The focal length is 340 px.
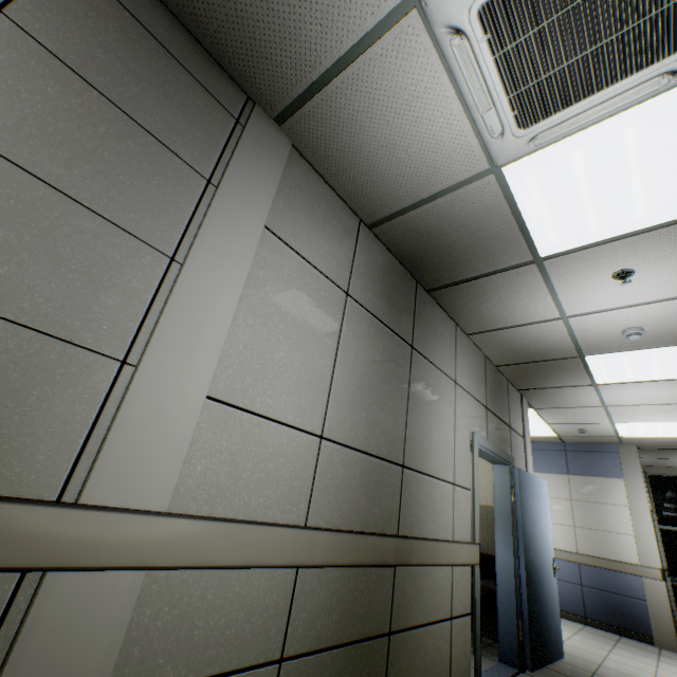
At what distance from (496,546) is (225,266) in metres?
4.53

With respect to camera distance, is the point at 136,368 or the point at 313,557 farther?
the point at 313,557

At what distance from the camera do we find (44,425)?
107 centimetres

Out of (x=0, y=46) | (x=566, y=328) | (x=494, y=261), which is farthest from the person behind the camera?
(x=566, y=328)

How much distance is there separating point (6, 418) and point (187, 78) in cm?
169

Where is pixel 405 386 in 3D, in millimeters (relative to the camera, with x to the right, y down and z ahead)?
(553, 397, 2789)

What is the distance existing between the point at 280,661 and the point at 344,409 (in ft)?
4.02

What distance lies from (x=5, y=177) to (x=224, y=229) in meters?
0.77

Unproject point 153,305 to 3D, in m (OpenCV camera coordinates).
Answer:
(-0.75, -0.14, 1.38)

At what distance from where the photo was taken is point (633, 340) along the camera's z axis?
3.40 m

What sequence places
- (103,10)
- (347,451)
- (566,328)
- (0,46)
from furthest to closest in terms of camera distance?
(566,328) → (347,451) → (103,10) → (0,46)

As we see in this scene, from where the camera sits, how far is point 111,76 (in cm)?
141

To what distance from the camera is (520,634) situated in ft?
12.0

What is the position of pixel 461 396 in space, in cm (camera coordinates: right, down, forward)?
(133, 62, 364)

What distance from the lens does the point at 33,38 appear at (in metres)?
1.22

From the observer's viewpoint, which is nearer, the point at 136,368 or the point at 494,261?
the point at 136,368

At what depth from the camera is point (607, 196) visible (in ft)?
7.07

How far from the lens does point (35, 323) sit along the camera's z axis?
1.09 m

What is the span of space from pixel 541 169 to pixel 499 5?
94 cm

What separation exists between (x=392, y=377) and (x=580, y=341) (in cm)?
250

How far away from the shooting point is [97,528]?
42.8 inches

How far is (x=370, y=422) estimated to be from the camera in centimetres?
235

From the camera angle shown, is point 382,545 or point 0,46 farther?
point 382,545
